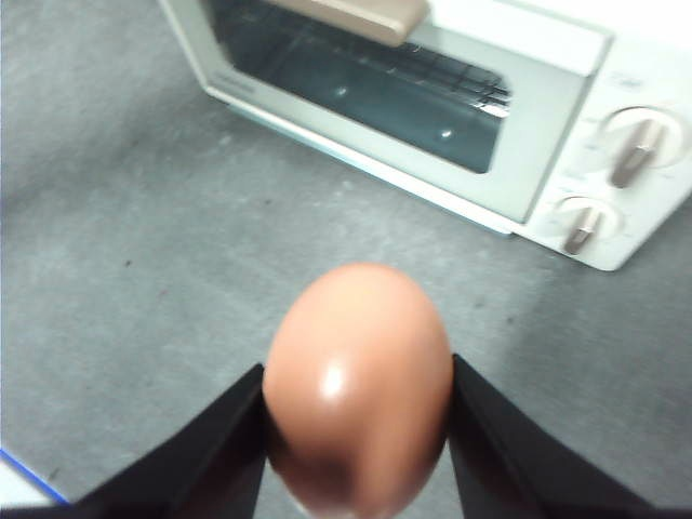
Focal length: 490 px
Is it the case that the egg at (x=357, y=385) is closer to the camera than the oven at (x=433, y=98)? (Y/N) Y.
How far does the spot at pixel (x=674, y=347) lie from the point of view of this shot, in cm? Estimated at 33.4 cm.
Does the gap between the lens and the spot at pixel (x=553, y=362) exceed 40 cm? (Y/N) N.
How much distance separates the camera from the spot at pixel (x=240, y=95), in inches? 16.4 in from the camera.
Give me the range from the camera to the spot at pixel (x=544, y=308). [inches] Around 13.9 in.
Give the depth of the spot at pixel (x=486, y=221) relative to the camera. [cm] Approximately 36.0 cm.
